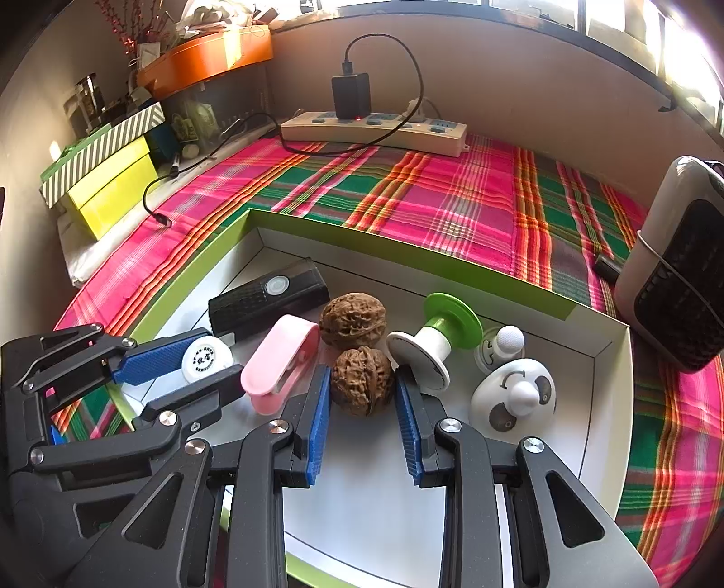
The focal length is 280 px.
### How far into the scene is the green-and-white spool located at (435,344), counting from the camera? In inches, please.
4.2 inches

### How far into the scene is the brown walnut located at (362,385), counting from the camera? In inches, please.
4.1 inches

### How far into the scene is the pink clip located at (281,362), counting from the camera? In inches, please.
4.4 inches

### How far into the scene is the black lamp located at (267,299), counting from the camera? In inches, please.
5.3 inches

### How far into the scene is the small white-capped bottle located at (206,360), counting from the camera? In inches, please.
4.5 inches

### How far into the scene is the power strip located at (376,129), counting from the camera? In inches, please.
11.3 inches

